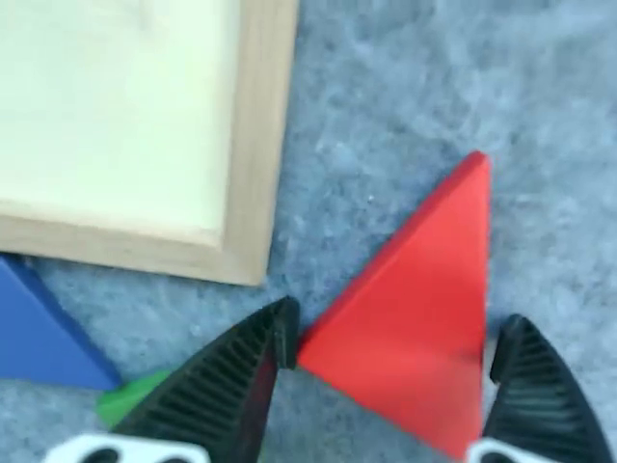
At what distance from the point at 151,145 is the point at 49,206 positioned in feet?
0.091

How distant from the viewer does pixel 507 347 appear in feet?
0.330

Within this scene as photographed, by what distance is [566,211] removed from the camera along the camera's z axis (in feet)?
0.336

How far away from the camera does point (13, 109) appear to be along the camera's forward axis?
9.3cm

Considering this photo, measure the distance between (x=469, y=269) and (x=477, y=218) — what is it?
0.039 ft

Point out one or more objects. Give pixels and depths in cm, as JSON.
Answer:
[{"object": "flat red triangle", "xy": [415, 362], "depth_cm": 10.7}, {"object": "square wooden tray", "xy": [255, 145], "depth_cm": 8.8}]

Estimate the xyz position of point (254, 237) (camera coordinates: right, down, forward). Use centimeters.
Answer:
(-1.4, 0.1, 9.7)

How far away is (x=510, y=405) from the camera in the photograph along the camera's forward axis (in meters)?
0.083

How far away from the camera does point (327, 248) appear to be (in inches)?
4.22

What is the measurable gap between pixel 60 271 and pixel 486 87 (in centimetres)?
11.0

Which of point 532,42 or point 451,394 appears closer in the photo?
point 532,42

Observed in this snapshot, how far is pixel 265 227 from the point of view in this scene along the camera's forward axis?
97 millimetres

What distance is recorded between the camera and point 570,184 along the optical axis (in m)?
0.100

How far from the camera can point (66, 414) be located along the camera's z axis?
132 millimetres

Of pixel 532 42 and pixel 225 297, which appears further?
pixel 225 297

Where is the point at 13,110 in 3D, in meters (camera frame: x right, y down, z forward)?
(-0.066, -0.026, 0.093)
